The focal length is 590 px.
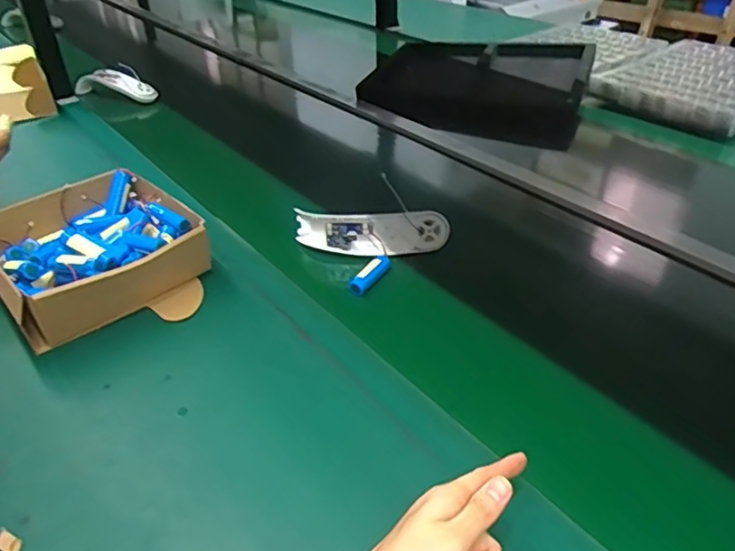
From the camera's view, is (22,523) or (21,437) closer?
(22,523)

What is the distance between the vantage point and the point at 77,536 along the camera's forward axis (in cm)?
44.9

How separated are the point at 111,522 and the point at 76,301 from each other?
0.257 meters

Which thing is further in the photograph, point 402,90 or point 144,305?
point 402,90

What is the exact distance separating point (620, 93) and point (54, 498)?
113.0cm

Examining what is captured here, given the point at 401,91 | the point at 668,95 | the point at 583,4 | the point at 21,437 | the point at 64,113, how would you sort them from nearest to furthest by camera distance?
the point at 21,437, the point at 668,95, the point at 401,91, the point at 64,113, the point at 583,4

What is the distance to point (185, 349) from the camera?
2.029 ft

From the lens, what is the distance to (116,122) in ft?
5.253

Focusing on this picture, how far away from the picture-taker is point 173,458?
50.4 centimetres

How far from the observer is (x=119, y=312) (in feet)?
2.193

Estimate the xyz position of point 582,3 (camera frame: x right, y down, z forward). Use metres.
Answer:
(0.860, -1.090, 2.341)

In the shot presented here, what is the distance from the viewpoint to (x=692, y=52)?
128.9cm

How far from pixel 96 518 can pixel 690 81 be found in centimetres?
121.1

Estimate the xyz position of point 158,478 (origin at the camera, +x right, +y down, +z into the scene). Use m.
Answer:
(-0.173, 0.168, 0.487)

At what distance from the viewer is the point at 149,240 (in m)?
0.710

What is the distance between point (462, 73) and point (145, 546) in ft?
3.819

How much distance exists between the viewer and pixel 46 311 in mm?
610

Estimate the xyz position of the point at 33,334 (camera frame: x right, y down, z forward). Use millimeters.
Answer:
(-353, 63, 622)

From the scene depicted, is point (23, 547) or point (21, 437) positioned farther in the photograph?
point (21, 437)

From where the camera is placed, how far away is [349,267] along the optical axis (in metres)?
0.766

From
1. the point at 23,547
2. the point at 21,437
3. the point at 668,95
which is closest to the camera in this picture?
the point at 23,547

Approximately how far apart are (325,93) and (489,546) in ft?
3.588

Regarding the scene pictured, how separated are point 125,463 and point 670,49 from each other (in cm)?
139.3
